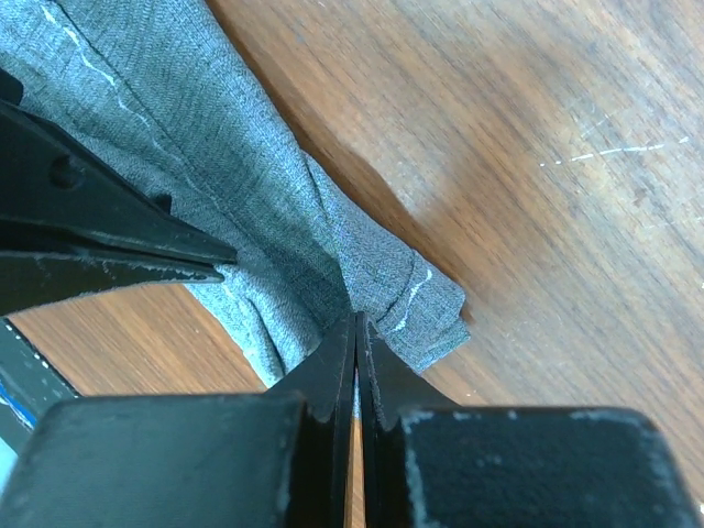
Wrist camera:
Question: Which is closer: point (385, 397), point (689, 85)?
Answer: Point (385, 397)

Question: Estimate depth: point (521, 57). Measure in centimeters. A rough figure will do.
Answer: Roughly 14cm

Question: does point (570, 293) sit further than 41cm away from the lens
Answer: Nope

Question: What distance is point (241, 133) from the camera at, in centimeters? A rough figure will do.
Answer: Roughly 18cm

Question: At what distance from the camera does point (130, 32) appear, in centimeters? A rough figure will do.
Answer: Roughly 18cm

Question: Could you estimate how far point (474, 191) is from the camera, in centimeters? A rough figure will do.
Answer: Roughly 16cm

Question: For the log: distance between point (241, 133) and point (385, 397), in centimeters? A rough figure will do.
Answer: Roughly 14cm

